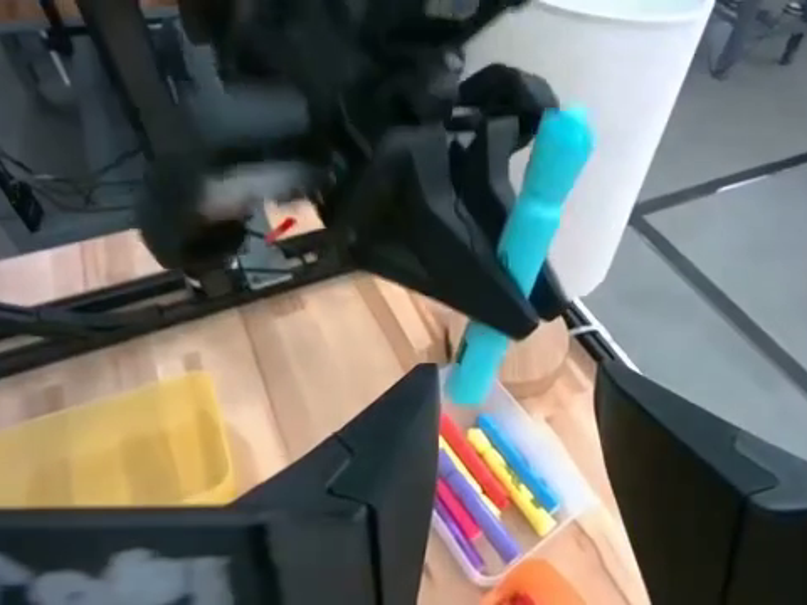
forward TCP travel left to the purple-capped marker at x=500, y=538: 27.7 centimetres
forward TCP travel left to the yellow marker at x=537, y=515: 30.8 centimetres
forward TCP travel left to the teal marker at x=564, y=145: 6.1 centimetres
left/right shift for the yellow marker at x=537, y=515: 4.5 centimetres to the right
the teal marker at x=564, y=145 in-plane TCP correction: 1.4 centimetres to the right and 4.2 centimetres up
